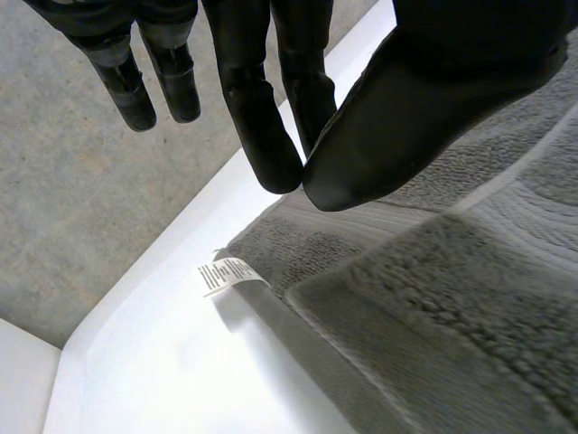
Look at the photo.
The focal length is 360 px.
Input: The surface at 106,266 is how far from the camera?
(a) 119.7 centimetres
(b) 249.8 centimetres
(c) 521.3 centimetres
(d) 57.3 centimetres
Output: d
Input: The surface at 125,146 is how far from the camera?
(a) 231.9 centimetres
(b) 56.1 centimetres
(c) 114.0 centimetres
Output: b
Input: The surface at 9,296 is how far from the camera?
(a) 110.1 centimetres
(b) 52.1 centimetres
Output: b
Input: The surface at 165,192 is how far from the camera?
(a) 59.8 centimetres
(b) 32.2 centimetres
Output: a
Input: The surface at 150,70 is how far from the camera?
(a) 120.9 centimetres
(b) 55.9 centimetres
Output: b
